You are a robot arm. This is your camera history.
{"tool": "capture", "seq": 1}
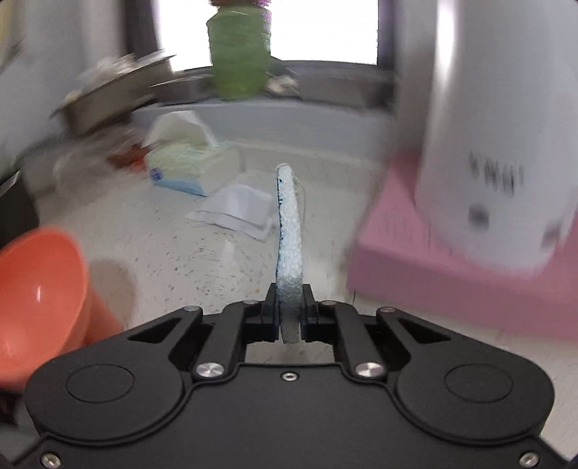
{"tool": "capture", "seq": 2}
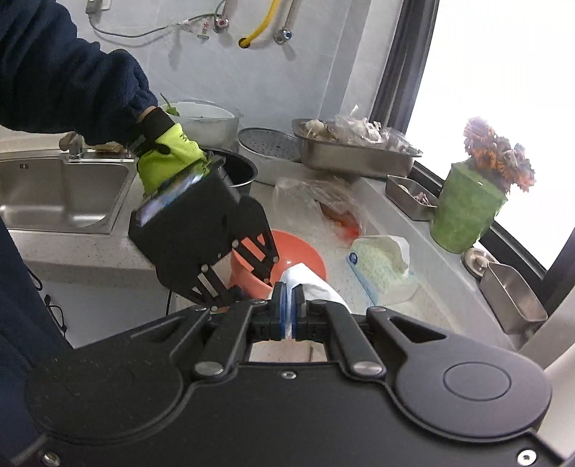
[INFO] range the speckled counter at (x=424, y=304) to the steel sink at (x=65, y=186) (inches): 39.7
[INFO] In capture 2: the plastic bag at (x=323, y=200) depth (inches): 23.4
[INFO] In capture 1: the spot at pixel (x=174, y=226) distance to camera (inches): 11.4
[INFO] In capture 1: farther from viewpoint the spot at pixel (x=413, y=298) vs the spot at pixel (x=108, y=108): spot at pixel (x=108, y=108)
